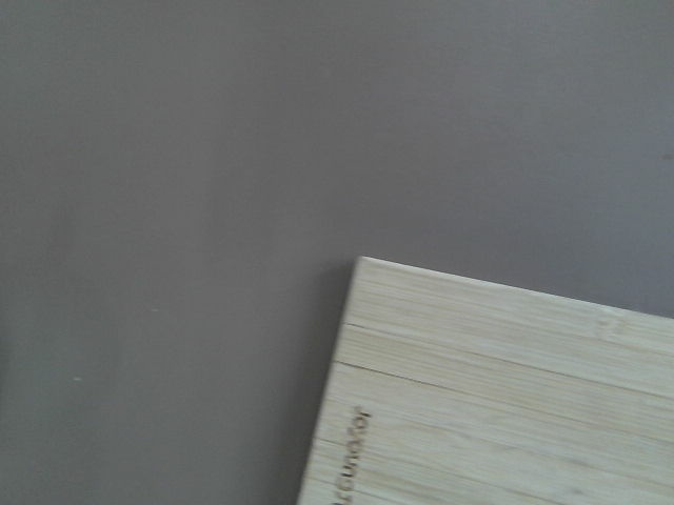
The distance from the surface at (259, 61) to the surface at (28, 289) is 225 mm.
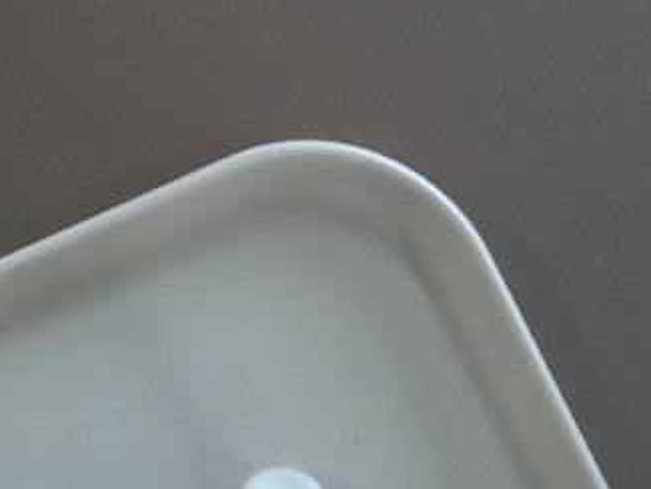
The distance from the surface at (355, 367) to the surface at (521, 431) is 31 mm.
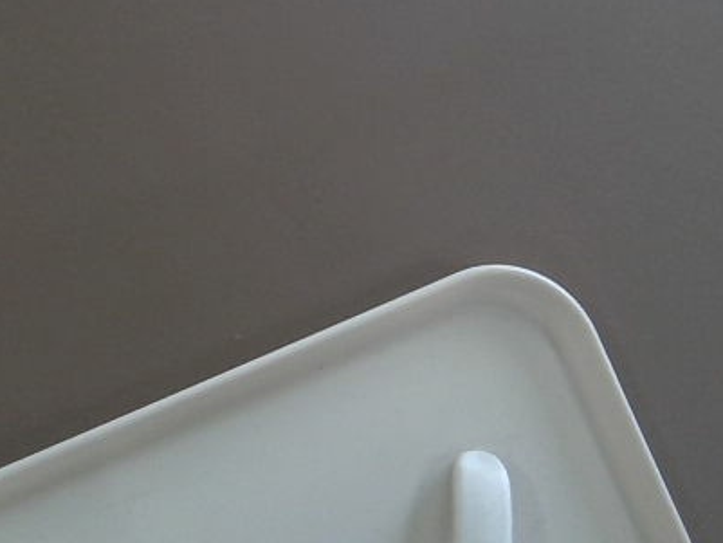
The distance from the surface at (493, 110) to the surface at (44, 300) is 160 mm.
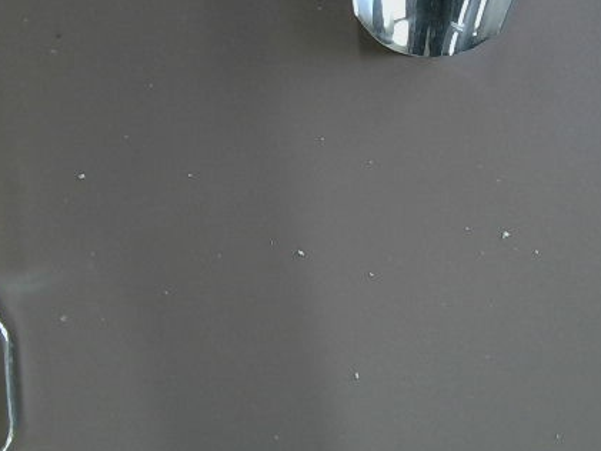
The distance from the surface at (430, 189) to the surface at (374, 266) is 48 mm.
